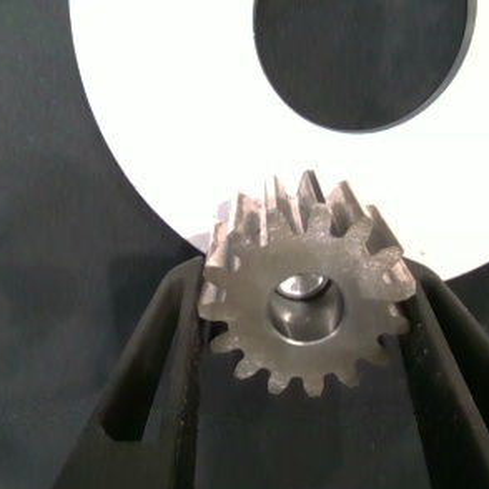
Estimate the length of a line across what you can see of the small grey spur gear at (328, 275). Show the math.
Physical size ≈ 3.6 cm
Opposite edges: (220, 321), (400, 246)
Size in pixels = √((400 - 220)² + (321 - 246)²) = 195 px
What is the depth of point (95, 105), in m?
0.13
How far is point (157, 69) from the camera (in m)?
0.13
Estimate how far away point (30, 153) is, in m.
0.15
